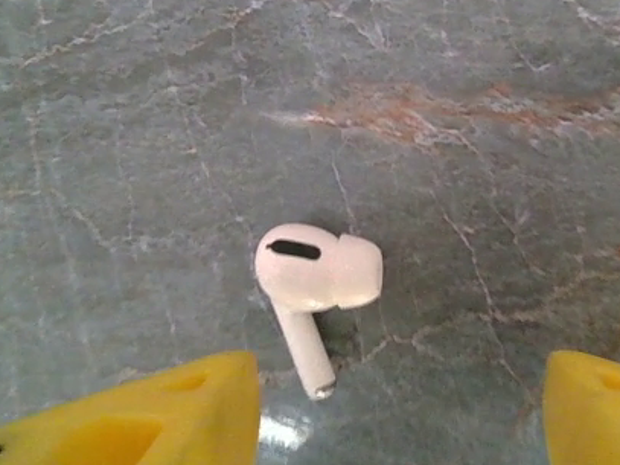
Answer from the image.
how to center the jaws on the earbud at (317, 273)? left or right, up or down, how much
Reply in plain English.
It needs 15 millimeters to the left and 8 millimeters up.
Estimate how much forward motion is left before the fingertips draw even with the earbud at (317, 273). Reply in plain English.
The earbud at (317, 273): 16 millimeters.
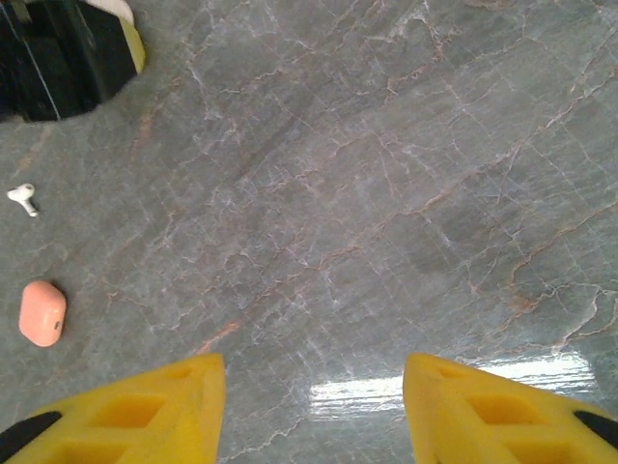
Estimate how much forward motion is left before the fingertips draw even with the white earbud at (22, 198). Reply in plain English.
The white earbud at (22, 198): 266 millimeters.
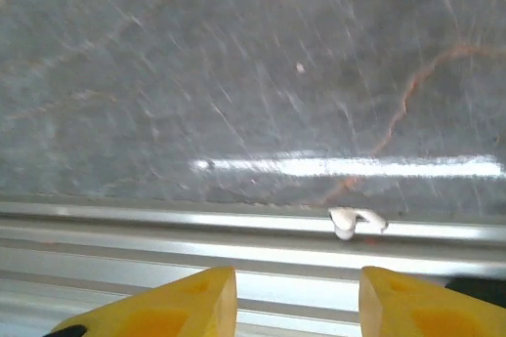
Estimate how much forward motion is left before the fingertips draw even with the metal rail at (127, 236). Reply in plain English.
The metal rail at (127, 236): 131 millimeters.
